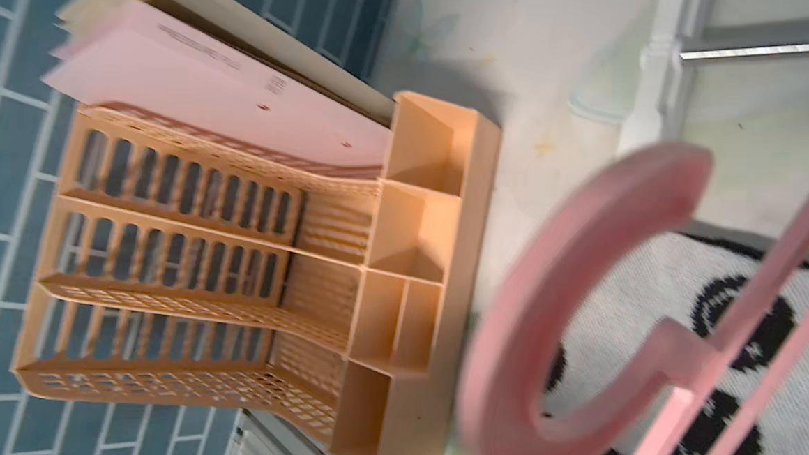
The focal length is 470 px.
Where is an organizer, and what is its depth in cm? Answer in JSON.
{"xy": [244, 280], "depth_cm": 60.6}
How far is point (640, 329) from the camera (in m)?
0.35
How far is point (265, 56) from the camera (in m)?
0.37
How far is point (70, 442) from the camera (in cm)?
52.9
